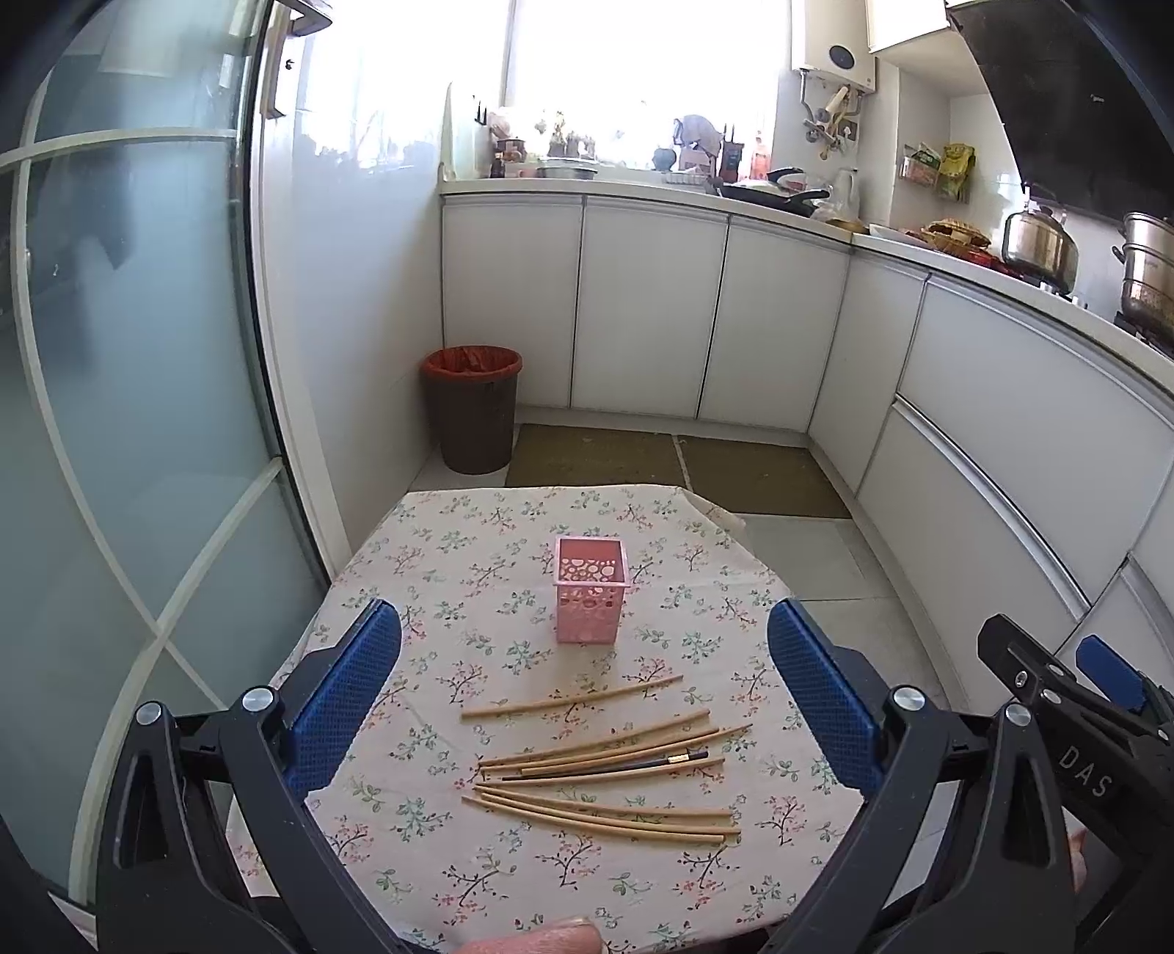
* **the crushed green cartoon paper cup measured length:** Crushed green cartoon paper cup not found.
* **the pink perforated square holder measured length:** 0.122m.
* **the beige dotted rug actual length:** No beige dotted rug in view.
